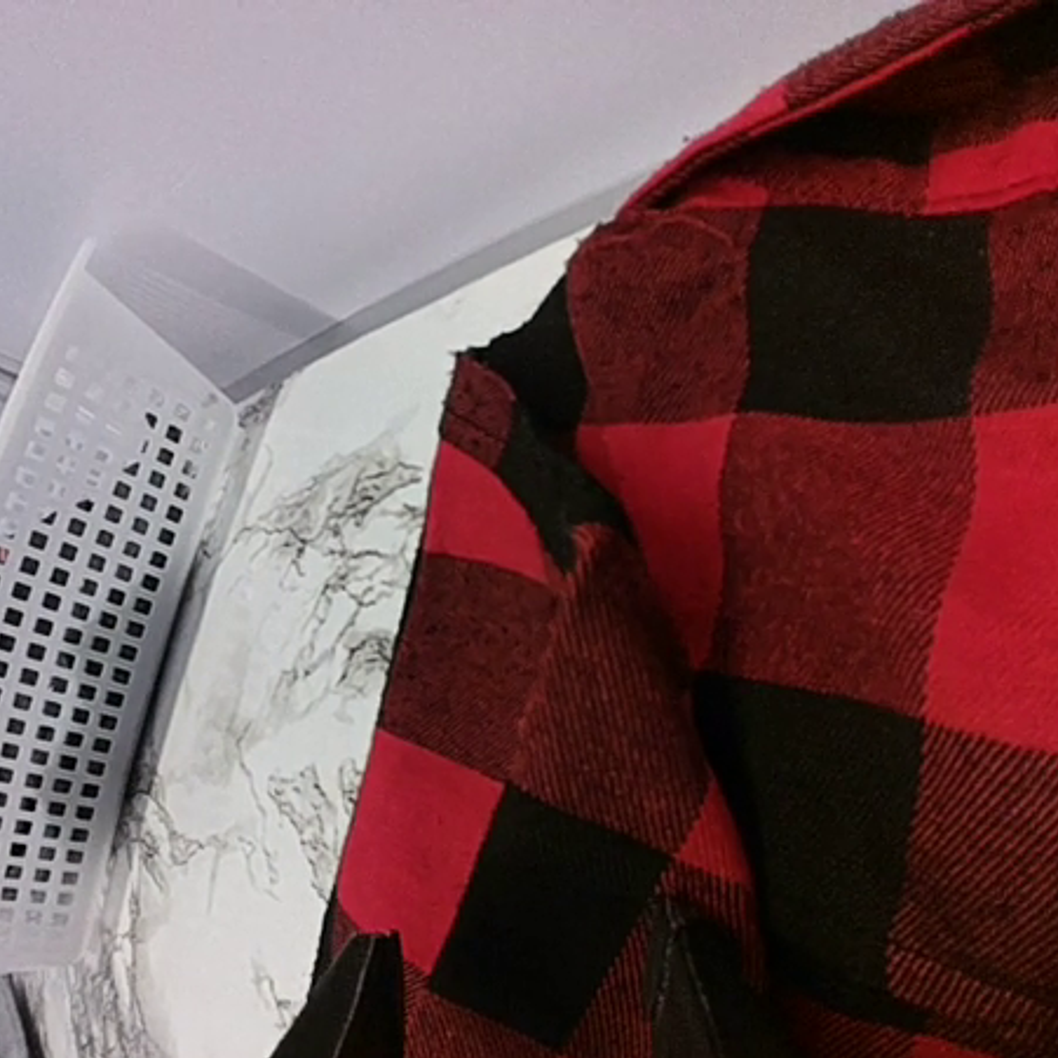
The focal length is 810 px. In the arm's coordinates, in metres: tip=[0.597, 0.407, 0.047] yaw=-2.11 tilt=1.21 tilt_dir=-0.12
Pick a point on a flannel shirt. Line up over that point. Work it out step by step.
Flannel shirt: at (836, 622)
Where the gripper would land: (572, 969)
Gap right in the picture ≈ 0.046 m
Gap up in the picture ≈ 0.034 m
Picture right, in the arm's axes = (cos(yaw), sin(yaw)) = (cos(-2.11), sin(-2.11)) = (-0.513, -0.858)
Picture up, in the arm's axes = (-sin(yaw), cos(yaw)) = (0.858, -0.513)
Move = gap right × picture right + gap up × picture up = 0.046 × (-0.513, -0.858) + 0.034 × (0.858, -0.513) = (0.006, -0.057) m
Target = tip + move = (0.597, 0.407) + (0.006, -0.057) = (0.603, 0.350) m
Distance to move = √(0.006² + (-0.057)²) = 0.057 m
Lined up before the move (within 0.02 m)? 0.057 ≥ 0.02, so no
